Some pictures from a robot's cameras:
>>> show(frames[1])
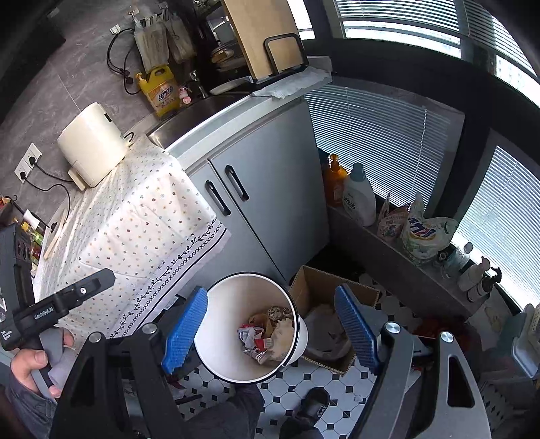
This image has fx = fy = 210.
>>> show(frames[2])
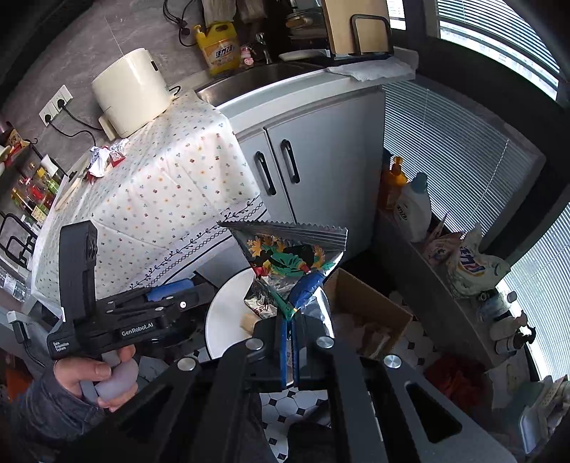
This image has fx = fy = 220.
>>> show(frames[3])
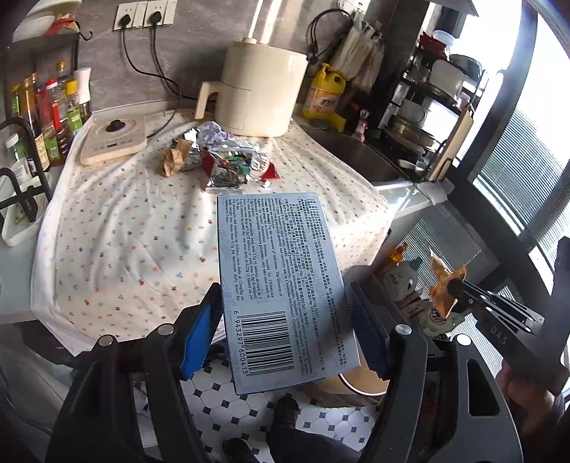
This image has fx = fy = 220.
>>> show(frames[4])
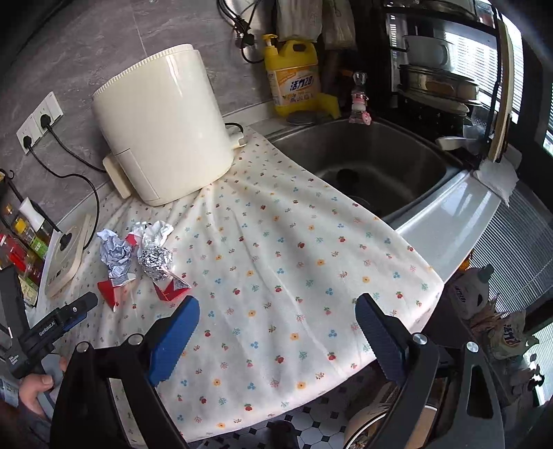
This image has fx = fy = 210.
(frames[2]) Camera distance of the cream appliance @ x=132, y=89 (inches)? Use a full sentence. Relative to the camera, the cream appliance @ x=132, y=89 sits at a depth of 15.2 in.
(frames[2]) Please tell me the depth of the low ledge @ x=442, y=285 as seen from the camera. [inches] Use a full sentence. The camera is separated from the low ledge @ x=442, y=285 by 23.8 in.
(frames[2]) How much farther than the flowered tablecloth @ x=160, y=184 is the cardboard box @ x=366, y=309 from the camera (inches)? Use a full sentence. Taking the flowered tablecloth @ x=160, y=184 as the reference, the cardboard box @ x=366, y=309 is farther away by 13.8 in.
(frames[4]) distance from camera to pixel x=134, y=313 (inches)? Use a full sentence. Pixel x=134, y=313 is at a depth of 8.8 in.
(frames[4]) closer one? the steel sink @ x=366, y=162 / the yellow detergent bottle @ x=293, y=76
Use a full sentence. Of the two, the steel sink @ x=366, y=162 and the yellow detergent bottle @ x=293, y=76, the one nearest the camera is the yellow detergent bottle.
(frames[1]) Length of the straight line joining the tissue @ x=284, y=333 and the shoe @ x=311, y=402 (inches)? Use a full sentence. The distance from the tissue @ x=284, y=333 to the shoe @ x=311, y=402 is 21.9 in.
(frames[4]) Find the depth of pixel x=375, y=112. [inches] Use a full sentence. From where the picture was taken, pixel x=375, y=112 is about 17.8 in away.
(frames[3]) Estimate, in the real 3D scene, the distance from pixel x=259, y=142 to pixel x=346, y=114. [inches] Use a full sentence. Measured in 3D, the distance from pixel x=259, y=142 to pixel x=346, y=114 is 21.4 in.
